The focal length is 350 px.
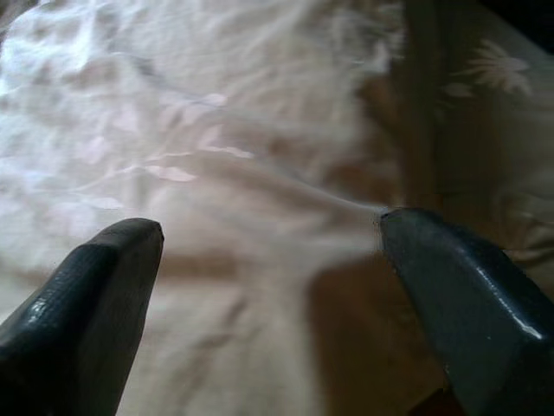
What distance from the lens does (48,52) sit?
0.741ft

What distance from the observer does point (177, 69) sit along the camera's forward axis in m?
0.187

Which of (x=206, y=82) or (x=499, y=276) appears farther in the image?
(x=206, y=82)

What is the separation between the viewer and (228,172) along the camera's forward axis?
0.149 metres

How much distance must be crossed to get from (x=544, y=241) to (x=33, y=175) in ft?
1.038

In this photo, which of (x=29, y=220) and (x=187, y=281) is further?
(x=29, y=220)

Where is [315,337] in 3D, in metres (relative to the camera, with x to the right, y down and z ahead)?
(0.012, 0.044, 0.113)

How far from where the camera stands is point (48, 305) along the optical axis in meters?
0.058

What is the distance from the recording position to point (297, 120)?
6.09 inches

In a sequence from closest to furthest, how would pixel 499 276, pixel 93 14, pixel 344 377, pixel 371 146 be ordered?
pixel 499 276 → pixel 344 377 → pixel 371 146 → pixel 93 14

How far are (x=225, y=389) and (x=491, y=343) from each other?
84mm

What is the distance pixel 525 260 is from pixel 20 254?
295 millimetres

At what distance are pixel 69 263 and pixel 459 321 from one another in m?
0.078

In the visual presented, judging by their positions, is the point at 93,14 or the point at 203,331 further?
the point at 93,14

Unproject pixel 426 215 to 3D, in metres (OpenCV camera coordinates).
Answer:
(0.037, 0.003, 0.086)

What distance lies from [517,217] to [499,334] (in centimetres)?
22.2

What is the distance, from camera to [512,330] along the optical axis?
5.8 cm

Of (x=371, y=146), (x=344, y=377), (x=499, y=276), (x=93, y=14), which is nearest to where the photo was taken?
(x=499, y=276)

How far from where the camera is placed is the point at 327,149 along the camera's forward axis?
0.147 meters

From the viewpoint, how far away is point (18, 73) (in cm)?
22.6

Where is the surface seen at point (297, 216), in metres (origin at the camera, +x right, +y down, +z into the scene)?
(0.007, 0.005, 0.132)

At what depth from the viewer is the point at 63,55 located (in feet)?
0.723

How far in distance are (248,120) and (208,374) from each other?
0.105 m
